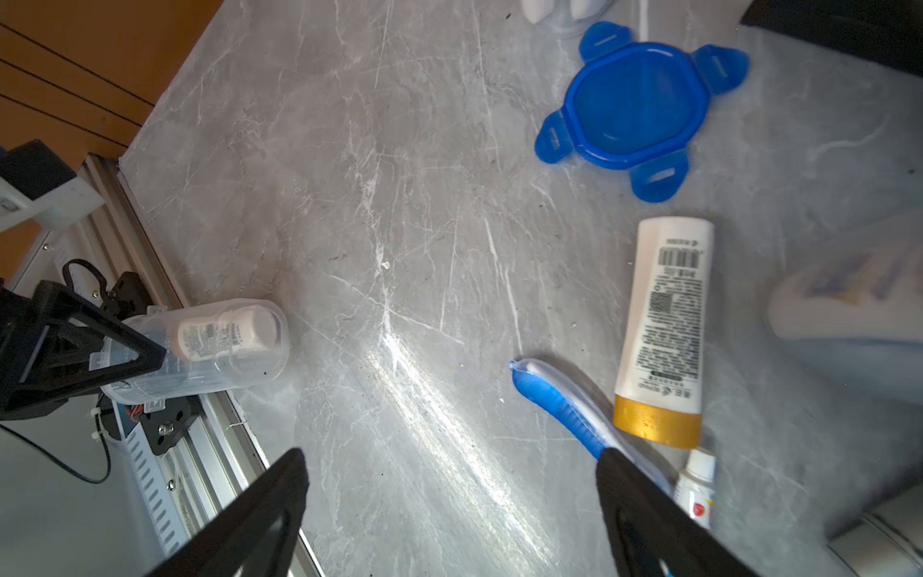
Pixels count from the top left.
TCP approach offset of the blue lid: 18 cm
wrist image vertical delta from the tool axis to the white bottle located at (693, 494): 8 cm down
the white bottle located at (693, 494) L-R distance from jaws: 13 cm to the right
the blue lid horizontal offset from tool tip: 12 cm to the right
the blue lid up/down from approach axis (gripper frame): 8 cm up
